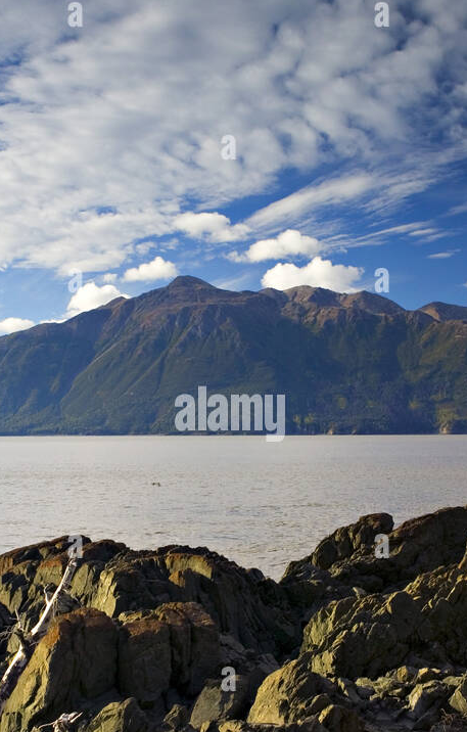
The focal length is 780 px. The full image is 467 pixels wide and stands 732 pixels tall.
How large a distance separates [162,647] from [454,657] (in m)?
5.20

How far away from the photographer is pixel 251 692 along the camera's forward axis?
10.3m

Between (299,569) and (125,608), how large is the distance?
7918mm

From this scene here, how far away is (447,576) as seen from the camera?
15.7 m

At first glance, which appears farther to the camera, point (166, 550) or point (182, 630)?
point (166, 550)

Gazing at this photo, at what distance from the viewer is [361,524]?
2463cm

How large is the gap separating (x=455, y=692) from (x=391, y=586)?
10286 mm

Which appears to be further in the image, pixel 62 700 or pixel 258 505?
pixel 258 505

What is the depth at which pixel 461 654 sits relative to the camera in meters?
13.1

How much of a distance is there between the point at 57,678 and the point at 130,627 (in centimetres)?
152

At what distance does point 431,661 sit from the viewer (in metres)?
12.7

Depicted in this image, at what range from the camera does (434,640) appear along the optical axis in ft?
43.6

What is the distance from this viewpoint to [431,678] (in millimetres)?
11152

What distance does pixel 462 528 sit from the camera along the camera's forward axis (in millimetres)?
22946

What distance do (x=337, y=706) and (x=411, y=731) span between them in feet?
4.90

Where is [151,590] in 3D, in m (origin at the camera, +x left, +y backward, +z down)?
(1.72, -15.89, 4.78)

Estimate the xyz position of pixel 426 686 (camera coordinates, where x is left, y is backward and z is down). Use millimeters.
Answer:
(-2764, -10613, 4603)

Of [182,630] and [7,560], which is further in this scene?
[7,560]

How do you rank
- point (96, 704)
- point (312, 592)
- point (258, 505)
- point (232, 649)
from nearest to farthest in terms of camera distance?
1. point (96, 704)
2. point (232, 649)
3. point (312, 592)
4. point (258, 505)

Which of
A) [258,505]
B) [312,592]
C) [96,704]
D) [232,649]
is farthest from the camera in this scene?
[258,505]

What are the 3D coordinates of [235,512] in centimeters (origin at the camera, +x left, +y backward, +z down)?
(-14, -5317, 1041)

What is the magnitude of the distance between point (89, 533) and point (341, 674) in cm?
3063

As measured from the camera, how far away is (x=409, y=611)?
13.6m
